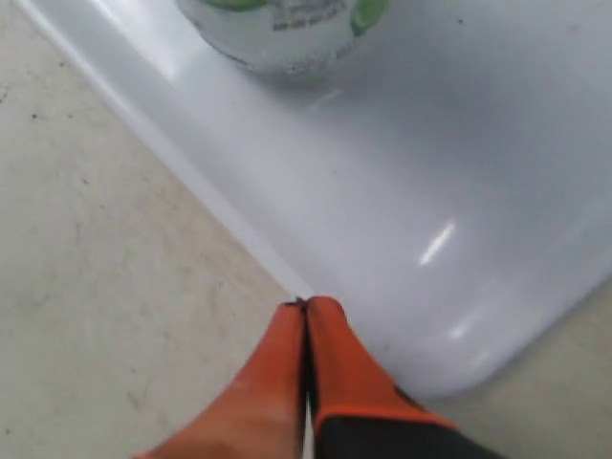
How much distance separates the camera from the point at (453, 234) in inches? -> Close to 6.4 inches.
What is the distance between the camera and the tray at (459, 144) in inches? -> It's about 6.3 inches away.
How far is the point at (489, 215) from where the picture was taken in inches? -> Around 6.3 inches.
